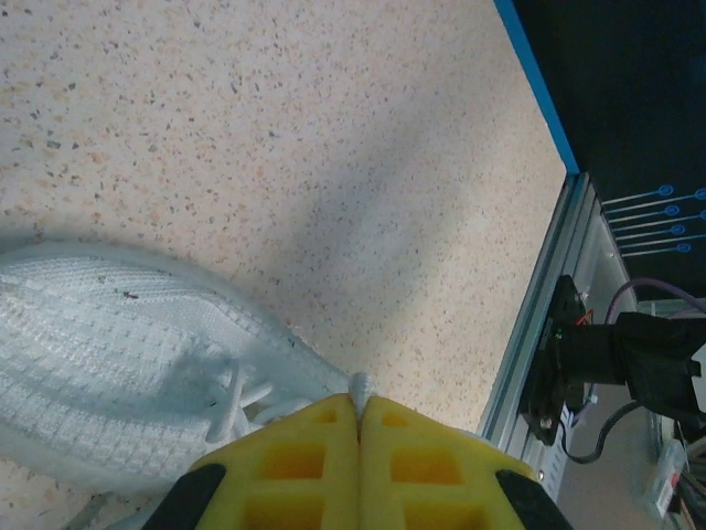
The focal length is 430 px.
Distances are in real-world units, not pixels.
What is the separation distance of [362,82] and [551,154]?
35.2cm

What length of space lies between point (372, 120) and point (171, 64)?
14.8 cm

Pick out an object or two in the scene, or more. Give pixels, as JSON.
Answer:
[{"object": "lace", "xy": [359, 385]}]

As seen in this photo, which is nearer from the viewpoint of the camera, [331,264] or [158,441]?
[158,441]

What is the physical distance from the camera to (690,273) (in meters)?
0.678

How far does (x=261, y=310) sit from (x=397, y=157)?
0.571ft

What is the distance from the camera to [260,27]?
25.8 centimetres

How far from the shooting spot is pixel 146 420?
0.545 feet

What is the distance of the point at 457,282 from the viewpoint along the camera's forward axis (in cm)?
37.1

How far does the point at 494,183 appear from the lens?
441 millimetres

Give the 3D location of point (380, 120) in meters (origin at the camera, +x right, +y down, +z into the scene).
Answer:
(0.021, -0.109, 0.325)

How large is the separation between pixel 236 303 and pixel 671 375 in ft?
1.227

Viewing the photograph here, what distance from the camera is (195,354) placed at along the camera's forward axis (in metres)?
0.190

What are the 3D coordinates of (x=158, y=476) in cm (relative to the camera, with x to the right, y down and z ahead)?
(-7.7, 8.4, 16.8)

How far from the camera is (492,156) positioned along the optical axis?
44.4cm

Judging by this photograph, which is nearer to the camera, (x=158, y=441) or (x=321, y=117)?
(x=158, y=441)

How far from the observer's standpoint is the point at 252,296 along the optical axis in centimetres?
23.1

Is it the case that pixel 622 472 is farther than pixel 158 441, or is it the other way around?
pixel 622 472
